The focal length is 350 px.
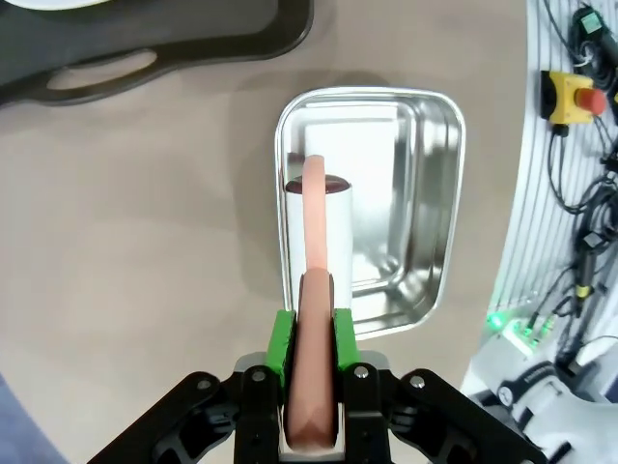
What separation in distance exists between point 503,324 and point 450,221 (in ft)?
1.607

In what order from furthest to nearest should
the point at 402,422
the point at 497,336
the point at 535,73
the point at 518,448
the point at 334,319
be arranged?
the point at 497,336, the point at 535,73, the point at 334,319, the point at 402,422, the point at 518,448

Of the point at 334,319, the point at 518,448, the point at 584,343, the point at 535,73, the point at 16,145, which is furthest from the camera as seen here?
the point at 584,343

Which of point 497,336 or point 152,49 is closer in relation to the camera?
point 152,49

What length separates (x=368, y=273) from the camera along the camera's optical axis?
31.0cm

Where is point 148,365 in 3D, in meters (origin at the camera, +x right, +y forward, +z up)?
(-0.159, 0.307, -0.127)

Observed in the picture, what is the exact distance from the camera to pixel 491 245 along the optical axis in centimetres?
33.2

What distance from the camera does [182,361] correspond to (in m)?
0.313

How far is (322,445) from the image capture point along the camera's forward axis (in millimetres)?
98

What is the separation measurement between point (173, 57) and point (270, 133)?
8.9 centimetres

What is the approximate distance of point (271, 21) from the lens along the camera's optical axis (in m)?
0.208

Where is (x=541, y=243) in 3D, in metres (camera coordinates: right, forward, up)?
(0.435, 0.555, -0.011)

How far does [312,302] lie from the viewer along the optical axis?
0.150 m

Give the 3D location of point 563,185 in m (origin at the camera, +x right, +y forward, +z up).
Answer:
(0.460, 0.510, 0.094)

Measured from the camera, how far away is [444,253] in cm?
25.2

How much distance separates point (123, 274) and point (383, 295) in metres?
0.226

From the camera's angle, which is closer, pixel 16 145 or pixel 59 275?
pixel 16 145

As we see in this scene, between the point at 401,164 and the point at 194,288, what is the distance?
199mm

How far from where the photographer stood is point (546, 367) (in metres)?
0.514

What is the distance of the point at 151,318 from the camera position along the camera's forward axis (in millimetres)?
286

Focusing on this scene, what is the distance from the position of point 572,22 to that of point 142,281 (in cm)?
71.2

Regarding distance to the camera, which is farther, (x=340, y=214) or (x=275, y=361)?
(x=340, y=214)

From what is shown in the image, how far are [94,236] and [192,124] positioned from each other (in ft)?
0.398
